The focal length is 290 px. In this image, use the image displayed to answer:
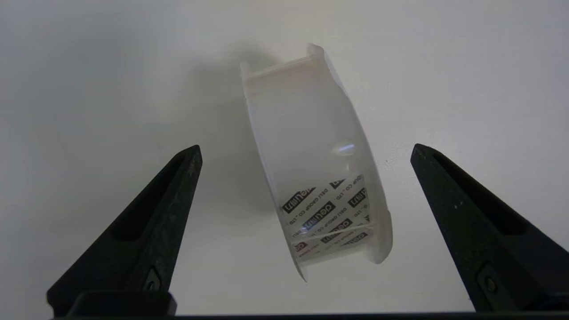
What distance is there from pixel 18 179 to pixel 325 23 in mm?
243

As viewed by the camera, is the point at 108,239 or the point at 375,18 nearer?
the point at 108,239

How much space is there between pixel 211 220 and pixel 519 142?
0.733 ft

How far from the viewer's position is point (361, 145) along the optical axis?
0.100m

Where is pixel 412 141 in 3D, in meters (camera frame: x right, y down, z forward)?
(0.089, -0.014, 0.198)

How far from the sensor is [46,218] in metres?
0.209

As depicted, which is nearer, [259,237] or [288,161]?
[288,161]

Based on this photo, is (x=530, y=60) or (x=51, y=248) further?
(x=51, y=248)

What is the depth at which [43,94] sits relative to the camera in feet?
0.644

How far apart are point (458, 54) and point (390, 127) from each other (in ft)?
0.212

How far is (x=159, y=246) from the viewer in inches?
3.17

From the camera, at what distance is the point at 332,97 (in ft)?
0.341

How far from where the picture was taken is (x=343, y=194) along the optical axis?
0.101 meters

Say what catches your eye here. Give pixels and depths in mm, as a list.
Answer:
- spool (316, 164): 99 mm

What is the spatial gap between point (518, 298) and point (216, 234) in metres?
0.177

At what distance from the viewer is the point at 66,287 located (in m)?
0.062

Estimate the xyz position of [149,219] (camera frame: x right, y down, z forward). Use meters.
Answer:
(-0.039, 0.017, 0.083)

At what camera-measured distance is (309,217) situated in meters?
0.104
